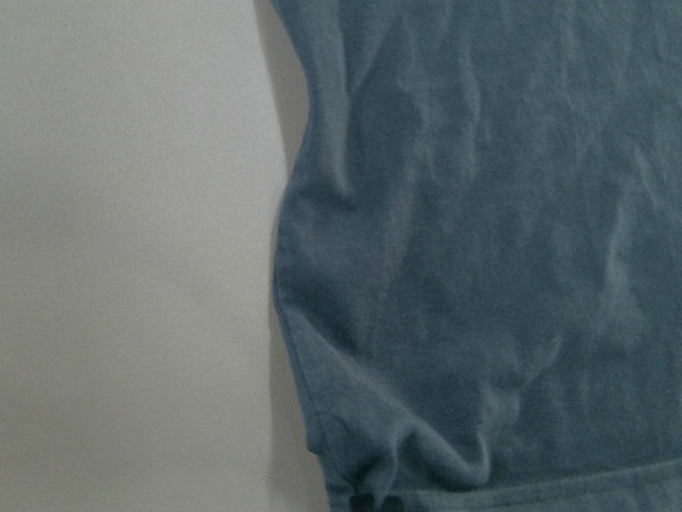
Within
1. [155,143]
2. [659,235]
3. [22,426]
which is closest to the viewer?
[22,426]

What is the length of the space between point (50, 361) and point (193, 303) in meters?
0.048

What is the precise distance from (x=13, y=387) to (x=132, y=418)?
0.039m

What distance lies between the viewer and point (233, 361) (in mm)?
172

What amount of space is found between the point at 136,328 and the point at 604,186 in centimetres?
19.4

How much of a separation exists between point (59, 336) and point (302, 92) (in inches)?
4.85

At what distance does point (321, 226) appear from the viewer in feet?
0.601

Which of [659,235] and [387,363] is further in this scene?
[659,235]

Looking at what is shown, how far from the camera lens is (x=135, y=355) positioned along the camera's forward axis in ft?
0.546

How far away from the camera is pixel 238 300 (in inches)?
6.91

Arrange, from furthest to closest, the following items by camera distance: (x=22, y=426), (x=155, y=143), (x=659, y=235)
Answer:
(x=659, y=235) → (x=155, y=143) → (x=22, y=426)

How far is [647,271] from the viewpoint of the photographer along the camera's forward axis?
0.208 metres

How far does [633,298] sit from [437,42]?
0.440 ft

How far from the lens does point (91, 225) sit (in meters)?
0.171

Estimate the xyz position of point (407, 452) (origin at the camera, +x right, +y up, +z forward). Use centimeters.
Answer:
(2.3, -6.7, 17.1)

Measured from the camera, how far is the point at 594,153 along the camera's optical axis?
21.3cm

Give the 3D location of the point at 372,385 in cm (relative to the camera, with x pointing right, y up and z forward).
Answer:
(1.1, -4.5, 17.5)

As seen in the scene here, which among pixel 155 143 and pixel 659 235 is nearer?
pixel 155 143

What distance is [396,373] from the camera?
7.10 inches

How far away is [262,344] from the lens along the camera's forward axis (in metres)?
0.174

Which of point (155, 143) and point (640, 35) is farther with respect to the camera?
point (640, 35)

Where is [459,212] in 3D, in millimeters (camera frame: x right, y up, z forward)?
(47, 18, 197)

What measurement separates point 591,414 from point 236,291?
5.68 inches
